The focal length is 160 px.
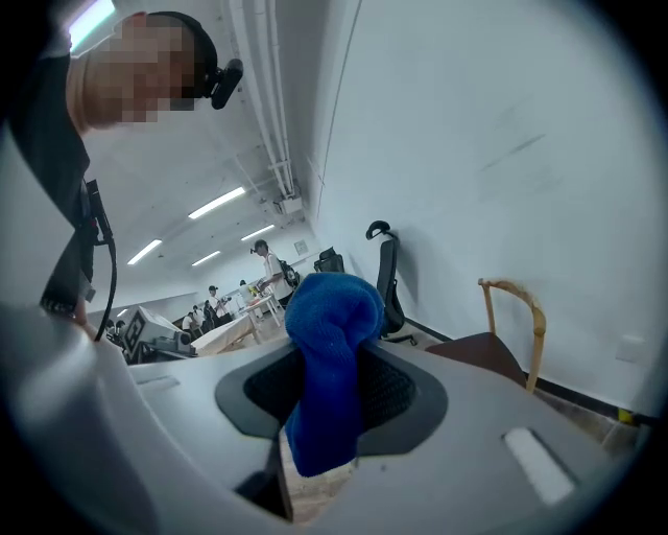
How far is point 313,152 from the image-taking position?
2.04m

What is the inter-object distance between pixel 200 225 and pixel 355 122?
477.5cm

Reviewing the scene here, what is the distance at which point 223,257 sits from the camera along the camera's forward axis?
4858 millimetres

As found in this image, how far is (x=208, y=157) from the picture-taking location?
2.04 metres

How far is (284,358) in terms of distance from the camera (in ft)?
0.23

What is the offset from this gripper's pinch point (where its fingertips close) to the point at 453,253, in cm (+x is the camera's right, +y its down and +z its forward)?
(66.1, -10.2, 64.7)

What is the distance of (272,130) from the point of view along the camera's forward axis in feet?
5.18

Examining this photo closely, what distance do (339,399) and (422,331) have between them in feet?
5.39

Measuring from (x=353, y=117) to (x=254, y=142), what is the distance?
237.8 centimetres

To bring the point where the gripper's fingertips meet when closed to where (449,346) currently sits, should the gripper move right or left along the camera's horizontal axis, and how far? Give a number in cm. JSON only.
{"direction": "right", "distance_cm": 54.3}

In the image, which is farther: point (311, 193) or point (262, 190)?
point (262, 190)

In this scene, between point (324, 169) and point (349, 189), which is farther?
point (324, 169)

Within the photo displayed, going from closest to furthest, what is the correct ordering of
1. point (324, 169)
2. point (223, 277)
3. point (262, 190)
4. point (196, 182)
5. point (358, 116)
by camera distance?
1. point (358, 116)
2. point (324, 169)
3. point (196, 182)
4. point (262, 190)
5. point (223, 277)

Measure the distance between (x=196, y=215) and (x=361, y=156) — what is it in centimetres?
316.3

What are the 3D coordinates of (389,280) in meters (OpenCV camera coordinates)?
(0.378, 0.125, 1.050)

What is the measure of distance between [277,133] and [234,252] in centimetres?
447.9

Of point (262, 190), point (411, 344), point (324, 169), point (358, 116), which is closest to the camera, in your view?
point (358, 116)

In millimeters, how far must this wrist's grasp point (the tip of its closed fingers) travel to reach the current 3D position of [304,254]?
5101

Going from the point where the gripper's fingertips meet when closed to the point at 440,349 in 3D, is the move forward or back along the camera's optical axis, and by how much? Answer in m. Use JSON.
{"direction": "forward", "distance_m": 0.502}

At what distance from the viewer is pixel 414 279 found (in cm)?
121.5

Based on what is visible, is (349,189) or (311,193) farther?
(311,193)

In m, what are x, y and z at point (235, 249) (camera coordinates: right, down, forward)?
(-3.424, -0.450, 4.927)

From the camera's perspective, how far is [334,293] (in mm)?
82

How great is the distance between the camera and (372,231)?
3.597 ft

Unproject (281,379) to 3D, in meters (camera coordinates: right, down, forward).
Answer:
(-0.027, 0.060, 0.067)

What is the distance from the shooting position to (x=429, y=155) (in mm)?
616

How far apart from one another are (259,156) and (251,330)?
10.685ft
